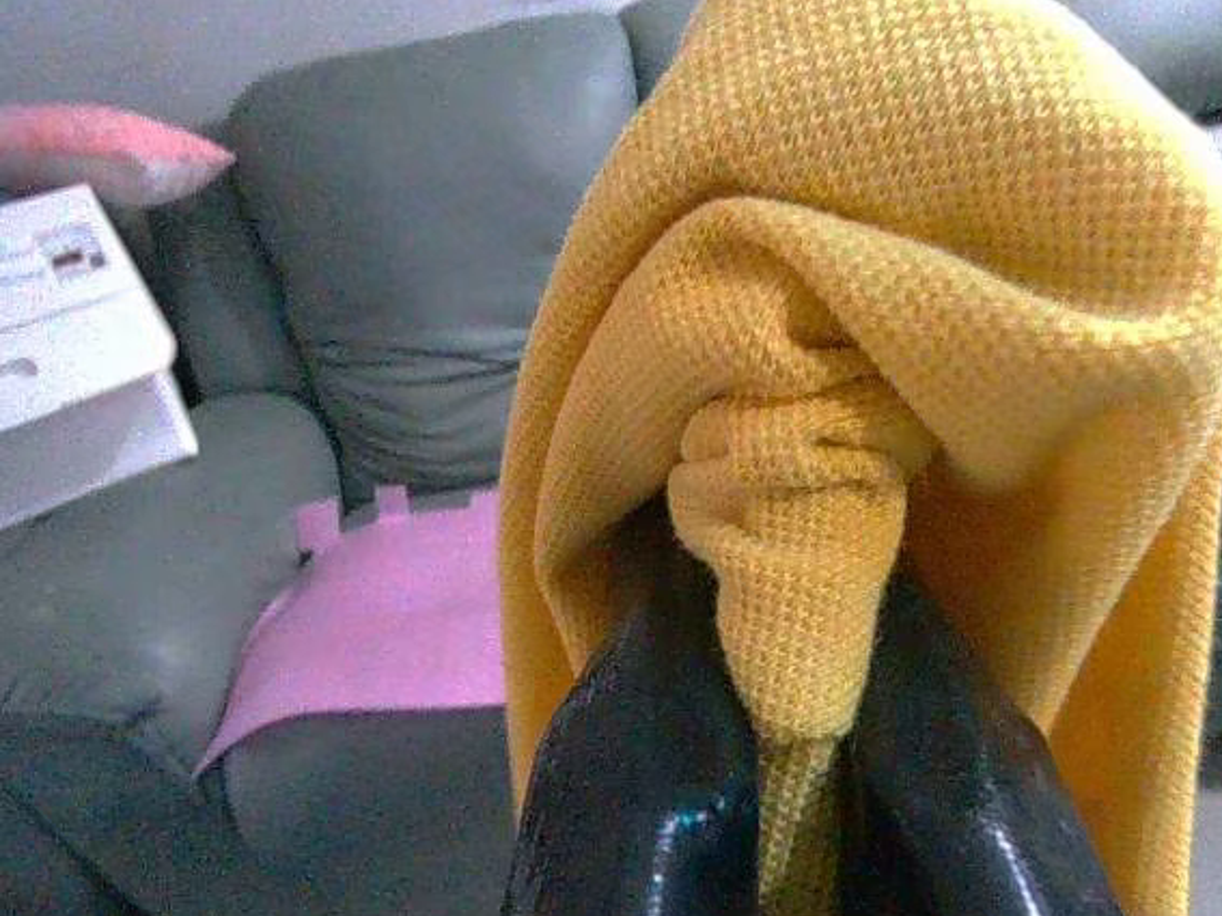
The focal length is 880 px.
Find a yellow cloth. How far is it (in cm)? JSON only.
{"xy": [897, 289], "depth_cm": 6.2}
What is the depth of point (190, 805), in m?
0.761
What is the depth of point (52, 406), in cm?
84.7
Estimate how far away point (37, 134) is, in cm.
92.6
